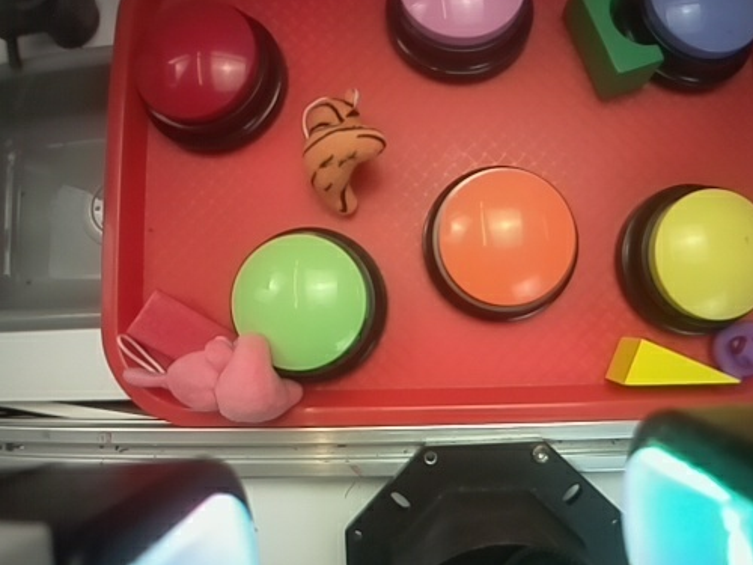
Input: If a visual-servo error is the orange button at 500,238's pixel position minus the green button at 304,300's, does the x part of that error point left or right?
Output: Right.
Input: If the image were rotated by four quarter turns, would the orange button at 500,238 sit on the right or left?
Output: Right.
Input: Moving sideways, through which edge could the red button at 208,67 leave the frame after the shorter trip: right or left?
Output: Left.
